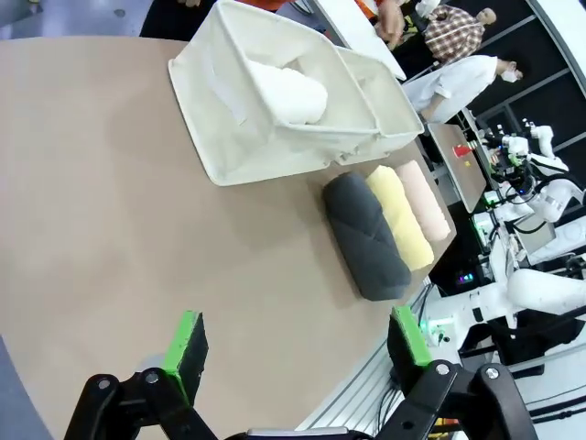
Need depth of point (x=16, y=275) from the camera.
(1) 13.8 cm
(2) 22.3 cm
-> 2
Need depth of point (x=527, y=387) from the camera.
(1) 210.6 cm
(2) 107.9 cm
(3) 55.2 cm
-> 1
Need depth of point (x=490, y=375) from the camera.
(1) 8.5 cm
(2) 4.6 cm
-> 1
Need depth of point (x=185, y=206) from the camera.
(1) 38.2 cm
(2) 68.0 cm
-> 1
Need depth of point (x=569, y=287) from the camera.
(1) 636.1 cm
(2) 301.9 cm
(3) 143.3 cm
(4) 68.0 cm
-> 4
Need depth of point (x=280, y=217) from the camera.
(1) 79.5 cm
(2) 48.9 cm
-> 2
